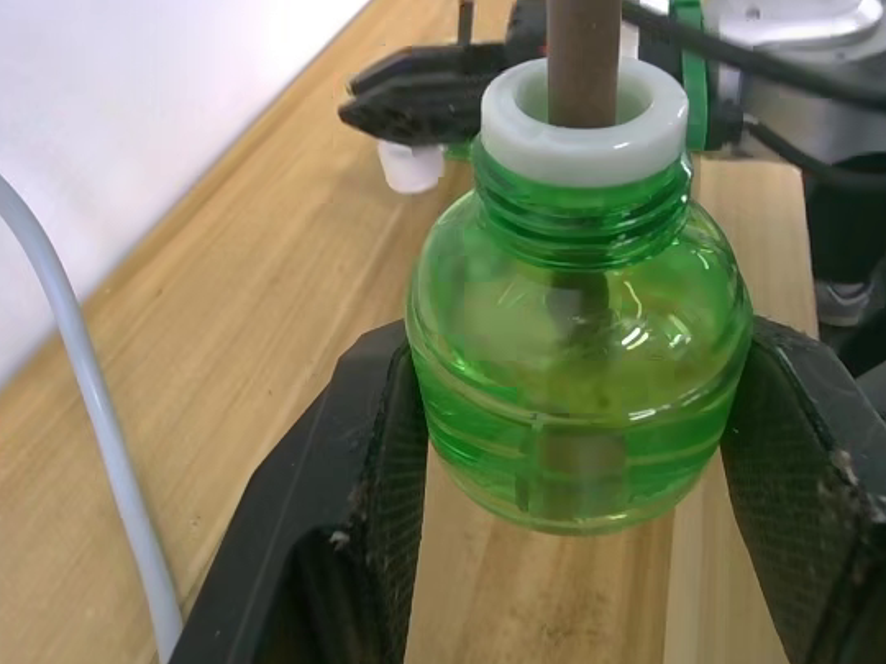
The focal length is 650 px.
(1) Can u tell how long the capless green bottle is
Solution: Roughly 5.9 centimeters at its longest.
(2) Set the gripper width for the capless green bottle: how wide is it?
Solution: Something like 4.1 centimeters.
